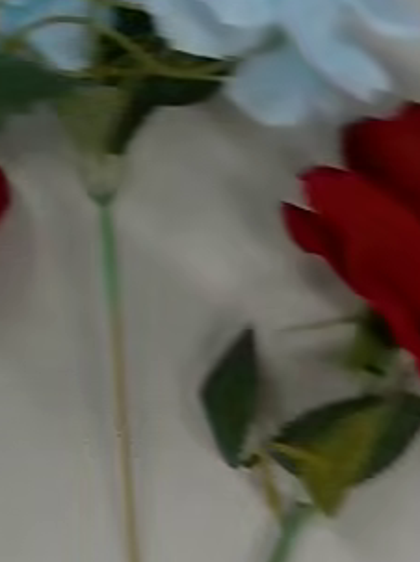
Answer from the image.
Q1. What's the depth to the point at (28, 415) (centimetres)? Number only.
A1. 29.1

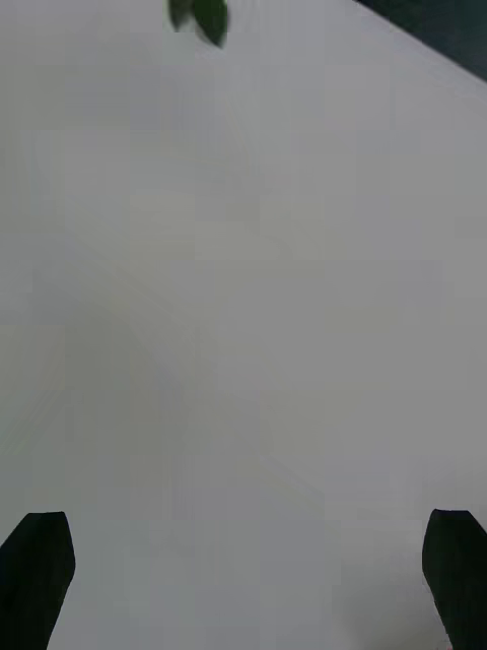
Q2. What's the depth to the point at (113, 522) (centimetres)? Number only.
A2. 36.1

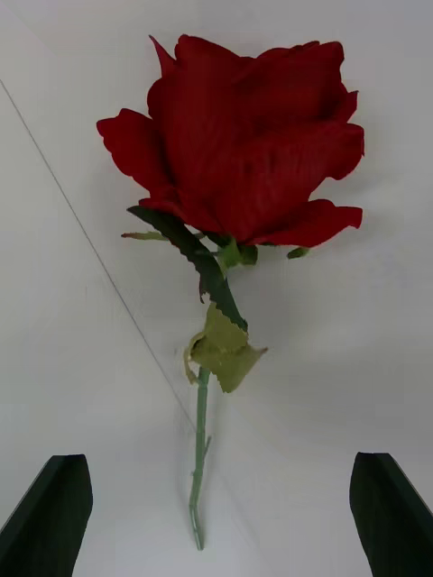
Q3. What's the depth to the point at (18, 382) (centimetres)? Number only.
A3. 21.2

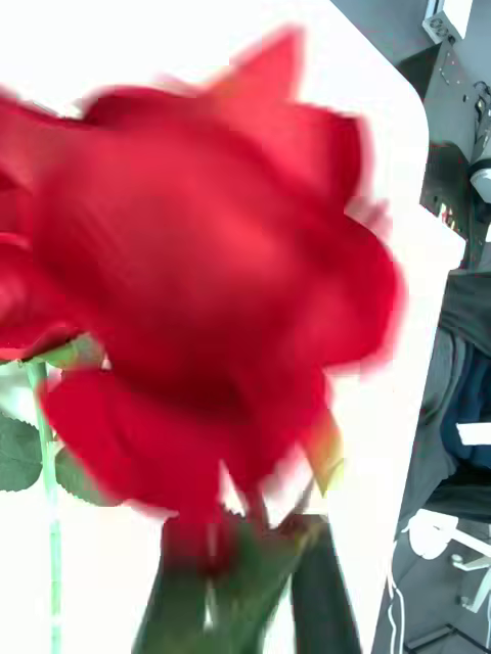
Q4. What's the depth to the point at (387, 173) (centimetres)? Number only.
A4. 35.3

